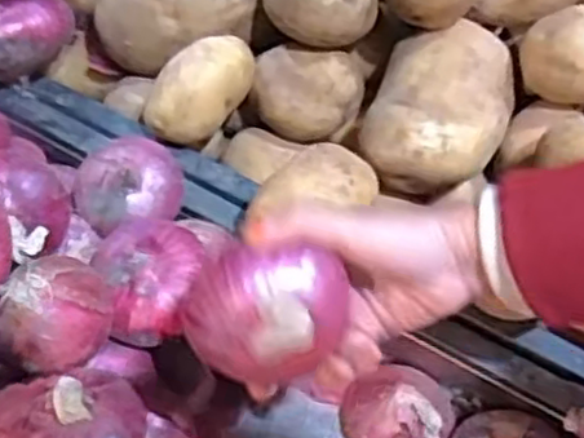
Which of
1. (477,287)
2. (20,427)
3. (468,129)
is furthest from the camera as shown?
(468,129)

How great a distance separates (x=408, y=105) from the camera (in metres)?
0.609

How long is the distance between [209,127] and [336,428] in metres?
0.227

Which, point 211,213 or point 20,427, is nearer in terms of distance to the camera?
point 20,427

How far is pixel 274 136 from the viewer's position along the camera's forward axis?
2.206ft

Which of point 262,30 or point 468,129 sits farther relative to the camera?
point 262,30

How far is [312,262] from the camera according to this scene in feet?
1.459

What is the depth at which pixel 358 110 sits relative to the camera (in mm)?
676

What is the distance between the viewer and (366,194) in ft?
1.859

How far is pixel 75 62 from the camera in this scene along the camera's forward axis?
70.7 cm

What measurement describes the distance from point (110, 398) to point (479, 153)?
0.999ft

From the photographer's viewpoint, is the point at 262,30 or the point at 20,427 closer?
the point at 20,427

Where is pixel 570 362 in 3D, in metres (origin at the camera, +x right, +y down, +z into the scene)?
(0.175, 0.091, 0.571)

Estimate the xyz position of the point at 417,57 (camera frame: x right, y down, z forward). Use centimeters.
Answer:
(8.7, -11.2, 62.6)

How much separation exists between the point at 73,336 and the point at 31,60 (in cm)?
24.8

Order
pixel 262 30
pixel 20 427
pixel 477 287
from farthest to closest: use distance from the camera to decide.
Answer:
pixel 262 30
pixel 477 287
pixel 20 427

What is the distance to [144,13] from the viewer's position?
2.106ft

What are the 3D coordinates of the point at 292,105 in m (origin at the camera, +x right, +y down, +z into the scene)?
(0.000, -0.083, 0.646)

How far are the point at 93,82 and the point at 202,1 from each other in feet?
0.397

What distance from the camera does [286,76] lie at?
64.7cm

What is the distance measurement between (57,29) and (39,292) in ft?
0.838

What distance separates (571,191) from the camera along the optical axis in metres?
0.422

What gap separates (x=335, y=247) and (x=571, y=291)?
0.373ft
